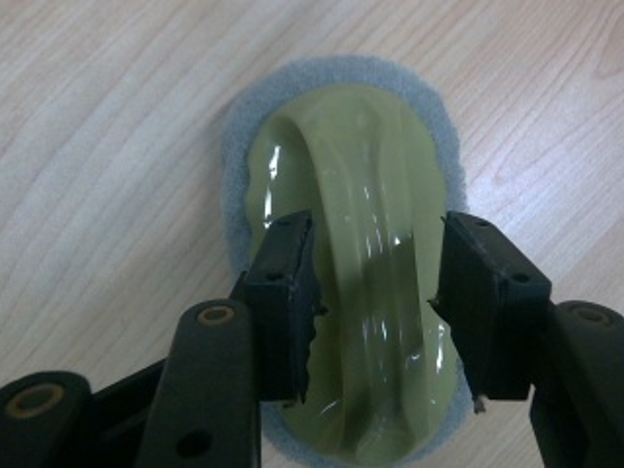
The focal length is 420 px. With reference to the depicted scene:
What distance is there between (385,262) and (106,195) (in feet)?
0.354

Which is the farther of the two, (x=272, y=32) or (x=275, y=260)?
(x=272, y=32)

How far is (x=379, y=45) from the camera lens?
0.156m

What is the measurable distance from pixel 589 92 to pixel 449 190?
70mm

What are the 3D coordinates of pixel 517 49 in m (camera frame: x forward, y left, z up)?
(0.157, -0.079, 0.071)

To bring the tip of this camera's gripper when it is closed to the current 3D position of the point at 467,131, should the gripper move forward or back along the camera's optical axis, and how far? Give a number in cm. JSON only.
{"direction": "forward", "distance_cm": 4.5}

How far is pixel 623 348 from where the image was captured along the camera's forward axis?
0.060 m

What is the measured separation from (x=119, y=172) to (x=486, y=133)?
0.447 ft

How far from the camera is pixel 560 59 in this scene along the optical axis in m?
0.158

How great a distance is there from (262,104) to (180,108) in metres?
0.038

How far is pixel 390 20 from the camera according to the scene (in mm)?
156

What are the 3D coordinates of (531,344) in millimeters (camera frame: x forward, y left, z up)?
(74, -40, -20)

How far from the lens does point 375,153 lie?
4.00 inches

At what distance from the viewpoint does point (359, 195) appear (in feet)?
0.328

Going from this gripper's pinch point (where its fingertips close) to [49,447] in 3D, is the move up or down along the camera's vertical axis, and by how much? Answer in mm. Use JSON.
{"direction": "down", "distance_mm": 17}

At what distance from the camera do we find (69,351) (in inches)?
6.17

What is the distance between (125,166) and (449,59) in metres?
0.126

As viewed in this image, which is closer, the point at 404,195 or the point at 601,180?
the point at 404,195

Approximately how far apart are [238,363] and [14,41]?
155mm

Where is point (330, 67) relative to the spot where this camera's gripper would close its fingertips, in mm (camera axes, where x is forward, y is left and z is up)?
(38, 10, 67)

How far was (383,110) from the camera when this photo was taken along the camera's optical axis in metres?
0.105

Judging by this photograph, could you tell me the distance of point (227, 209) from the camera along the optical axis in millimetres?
152

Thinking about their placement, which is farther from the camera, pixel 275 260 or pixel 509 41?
pixel 509 41

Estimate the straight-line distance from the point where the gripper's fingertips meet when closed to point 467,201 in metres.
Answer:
0.066

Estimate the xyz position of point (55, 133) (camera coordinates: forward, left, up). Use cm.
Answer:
(15.4, 9.0, 3.5)
